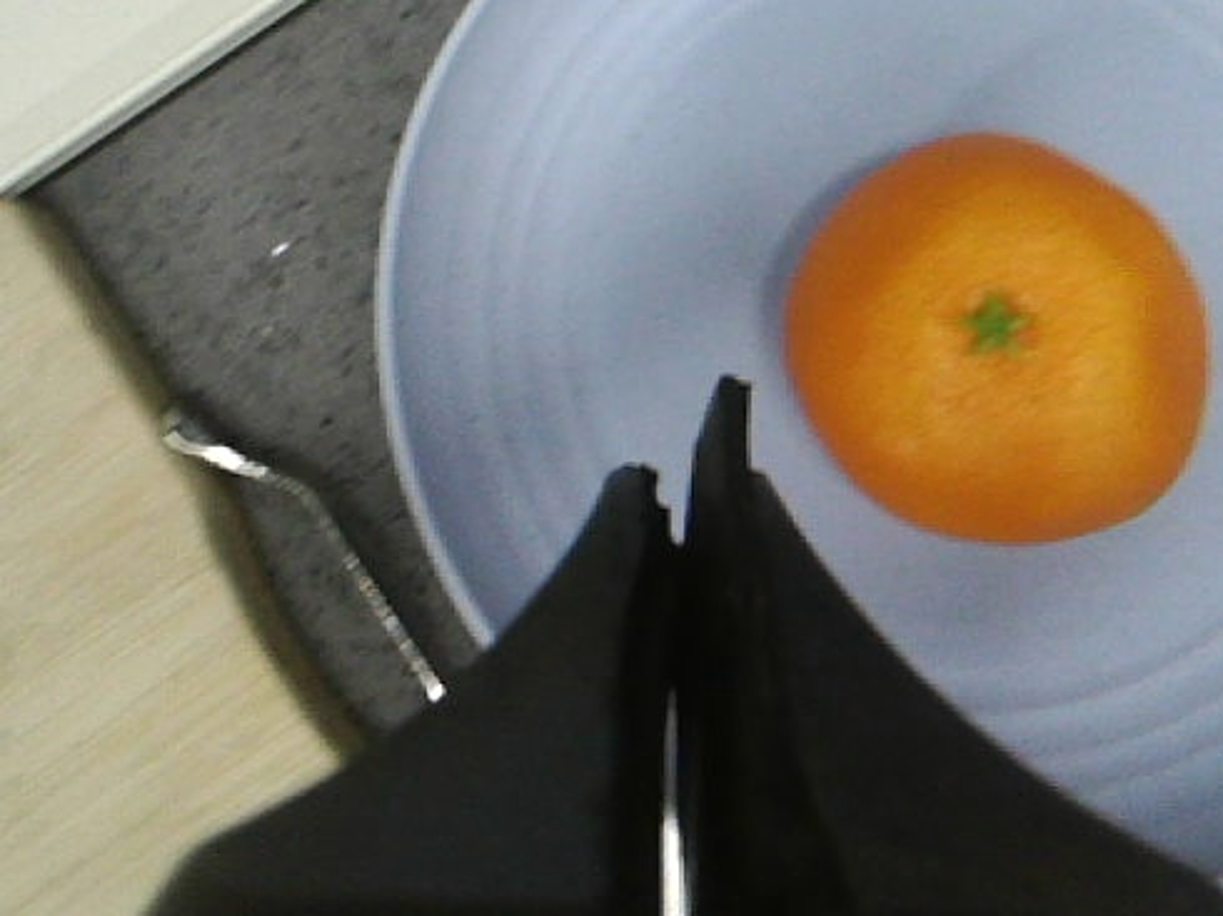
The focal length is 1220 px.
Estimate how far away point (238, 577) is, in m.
0.250
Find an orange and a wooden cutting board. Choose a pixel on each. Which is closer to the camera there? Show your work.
Orange: at (994, 325), depth ≈ 19.6 cm
Wooden cutting board: at (96, 705), depth ≈ 24.5 cm
Compare the depths: 19.6 < 24.5
Closer: orange
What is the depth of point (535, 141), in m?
0.256
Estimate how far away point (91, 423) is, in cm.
25.4
